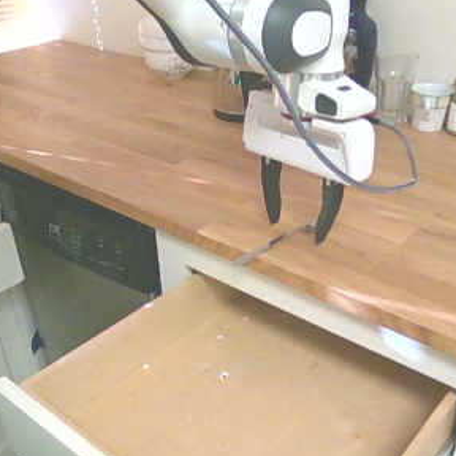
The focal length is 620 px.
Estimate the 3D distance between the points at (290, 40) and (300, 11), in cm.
2.9
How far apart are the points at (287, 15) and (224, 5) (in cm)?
7.4
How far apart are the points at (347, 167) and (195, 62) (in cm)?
21.6
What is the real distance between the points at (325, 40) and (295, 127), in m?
0.137
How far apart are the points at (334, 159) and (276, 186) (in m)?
0.126
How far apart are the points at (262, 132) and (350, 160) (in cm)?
15.4
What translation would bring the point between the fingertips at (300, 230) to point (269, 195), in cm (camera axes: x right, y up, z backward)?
-4.1, 4.9, -0.8
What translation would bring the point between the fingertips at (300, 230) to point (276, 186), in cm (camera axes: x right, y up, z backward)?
-3.3, 6.1, 0.4
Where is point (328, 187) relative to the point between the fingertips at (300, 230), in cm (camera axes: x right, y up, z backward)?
2.9, 5.0, 7.9
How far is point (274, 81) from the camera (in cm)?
75.3
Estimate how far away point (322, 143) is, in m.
0.756
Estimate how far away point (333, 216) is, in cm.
80.8
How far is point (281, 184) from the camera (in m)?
0.859
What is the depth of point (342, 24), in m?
0.708
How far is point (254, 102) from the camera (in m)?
0.823
